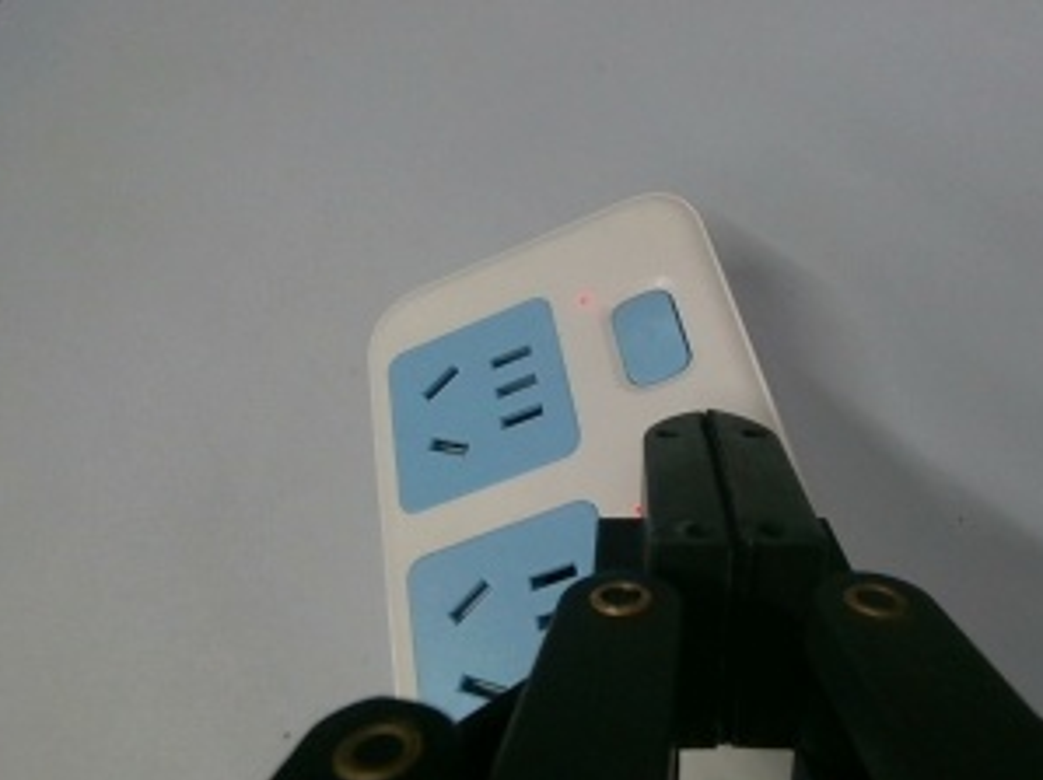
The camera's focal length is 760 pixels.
<question>Suppose the robot picks up the strip near <481, 473>, then the blue switch near <649, 334>. Which way does its hand move between the picks, left or right?</question>
<answer>Right.</answer>
<question>If a tracker's offset is estimated x minus true x (rightward positive), and it put the estimate on the blue switch near <649, 334> when the truth was the strip near <481, 473>, is the offset negative or positive?</question>
<answer>Positive.</answer>
